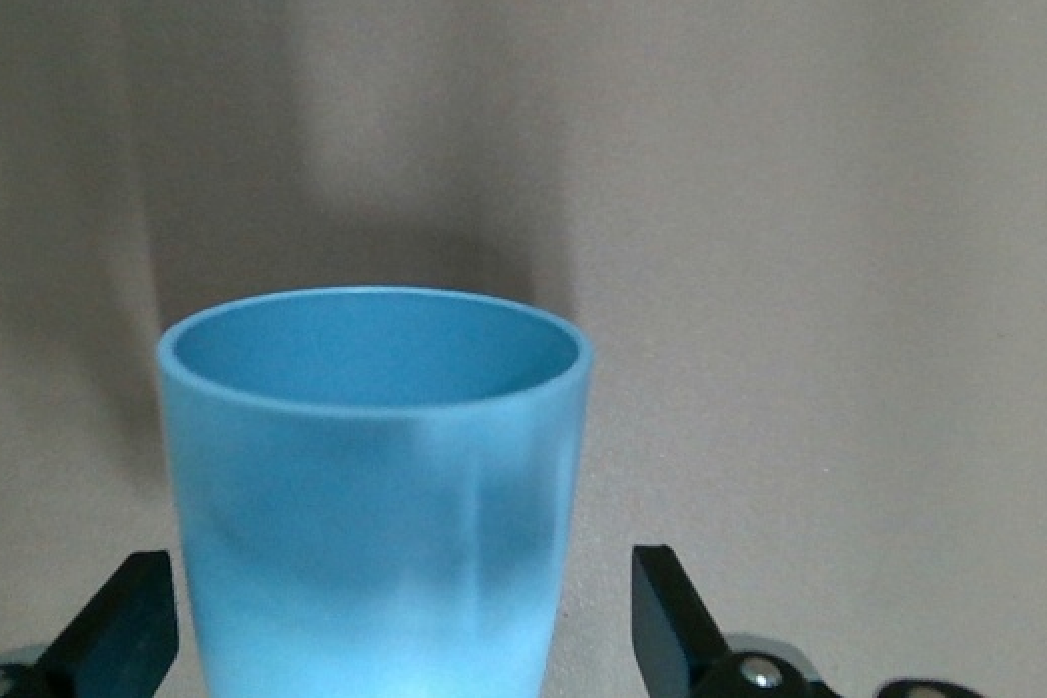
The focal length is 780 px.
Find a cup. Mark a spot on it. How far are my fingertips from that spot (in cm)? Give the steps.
Where the fingertips would meet: at (405, 562), depth ≈ 16.4 cm
Cup: at (374, 442), depth ≈ 11.9 cm
Ahead = object depth − fingertip depth = 11.9 − 16.4 = -4.5 cm
Right of the fingertips ≈ -0.2 cm
Down from the fingertips ≈ -3.5 cm
Straight-line distance = √(ahead² + right² + down²) = √((-4.5)² + (-0.2)² + (-3.5)²) = 5.7 cm
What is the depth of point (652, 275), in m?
0.195
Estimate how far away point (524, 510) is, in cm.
14.1
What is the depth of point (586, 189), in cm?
19.0
